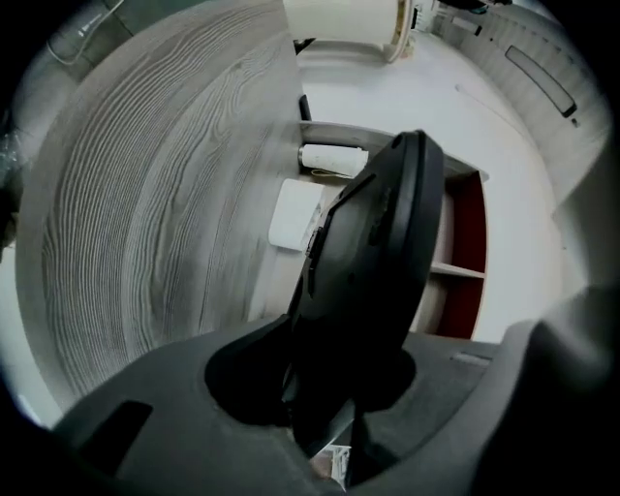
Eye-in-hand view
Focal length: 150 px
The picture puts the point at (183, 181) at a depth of 0.114 m.
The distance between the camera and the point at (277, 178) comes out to 0.312 m.
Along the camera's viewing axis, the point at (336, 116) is 0.393 m out.
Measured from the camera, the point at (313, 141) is 0.383 m away.
